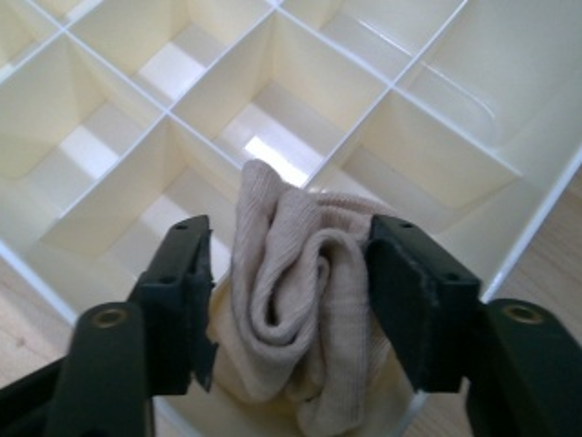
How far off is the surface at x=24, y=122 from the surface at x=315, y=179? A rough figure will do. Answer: It's about 13cm.
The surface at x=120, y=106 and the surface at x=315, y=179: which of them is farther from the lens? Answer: The surface at x=120, y=106 is further away.
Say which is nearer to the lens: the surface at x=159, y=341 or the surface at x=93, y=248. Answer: Going with the surface at x=159, y=341.
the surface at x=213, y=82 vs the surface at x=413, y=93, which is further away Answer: The surface at x=413, y=93 lies farther out.
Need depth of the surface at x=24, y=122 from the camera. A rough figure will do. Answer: Somewhere near 16cm.
